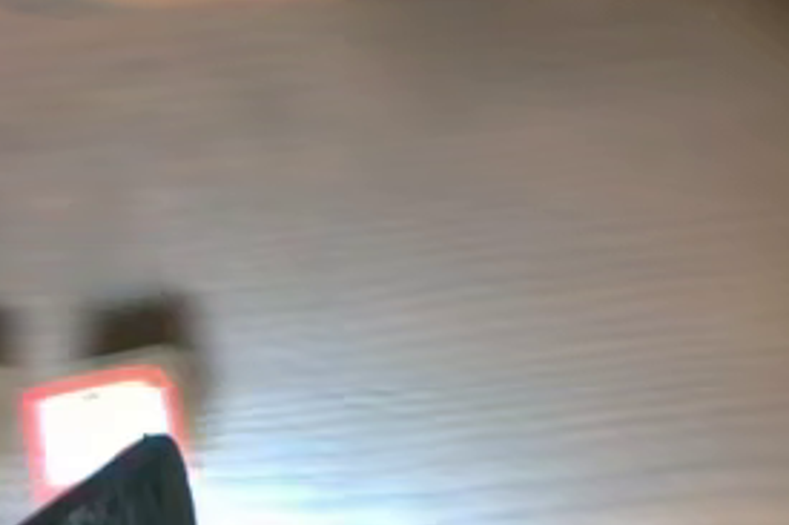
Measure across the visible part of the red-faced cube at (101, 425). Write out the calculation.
True size ≈ 3.6 cm
Edge pixels: (28, 447), (176, 403)
Apparent size = √((176 - 28)² + (447 - 403)²) = 154 px
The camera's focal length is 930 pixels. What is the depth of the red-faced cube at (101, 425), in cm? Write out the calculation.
Depth = focal length · true size / apparent size = 930 · 3.6 / 154 = 21.7 cm
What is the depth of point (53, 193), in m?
0.257
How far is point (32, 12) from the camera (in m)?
0.257
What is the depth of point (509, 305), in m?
0.276
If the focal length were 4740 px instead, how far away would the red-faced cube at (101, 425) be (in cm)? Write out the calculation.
Depth = focal length · true size / apparent size = 4740 · 3.6 / 154 = 110.8 cm
